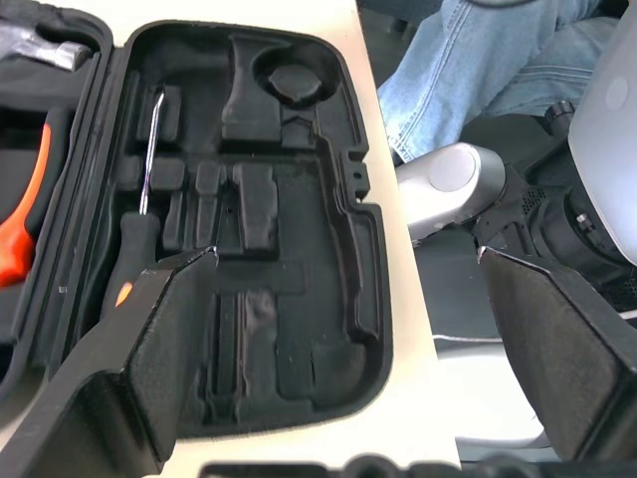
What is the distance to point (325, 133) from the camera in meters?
0.232

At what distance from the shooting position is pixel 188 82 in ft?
0.816

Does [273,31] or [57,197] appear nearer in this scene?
[57,197]

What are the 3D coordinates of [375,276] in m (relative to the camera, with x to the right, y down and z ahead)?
(0.028, 0.018, 0.190)

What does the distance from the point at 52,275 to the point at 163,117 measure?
110 mm

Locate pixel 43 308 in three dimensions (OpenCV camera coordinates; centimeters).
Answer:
(-11.1, 2.8, 15.8)

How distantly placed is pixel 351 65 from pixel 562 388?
0.932ft

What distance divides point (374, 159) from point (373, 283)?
104mm

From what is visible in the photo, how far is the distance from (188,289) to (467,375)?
334 millimetres

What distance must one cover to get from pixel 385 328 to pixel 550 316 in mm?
106

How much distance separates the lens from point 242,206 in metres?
0.199

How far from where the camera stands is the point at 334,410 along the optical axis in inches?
6.09

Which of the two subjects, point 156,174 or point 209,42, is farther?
point 209,42

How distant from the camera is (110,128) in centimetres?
20.3

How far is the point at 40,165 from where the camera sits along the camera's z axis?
18.8 centimetres

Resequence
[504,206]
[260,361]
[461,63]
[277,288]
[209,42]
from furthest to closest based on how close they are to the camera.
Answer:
[461,63] → [504,206] → [209,42] → [277,288] → [260,361]

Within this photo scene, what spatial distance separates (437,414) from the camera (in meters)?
0.191

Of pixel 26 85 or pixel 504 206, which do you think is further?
pixel 504 206

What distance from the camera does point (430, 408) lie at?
19.2 cm

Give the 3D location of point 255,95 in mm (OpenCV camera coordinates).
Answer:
(-38, -87, 237)

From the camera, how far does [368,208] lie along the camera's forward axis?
0.205 m

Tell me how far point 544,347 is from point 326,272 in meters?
0.139

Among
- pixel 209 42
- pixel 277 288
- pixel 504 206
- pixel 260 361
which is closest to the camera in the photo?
pixel 260 361
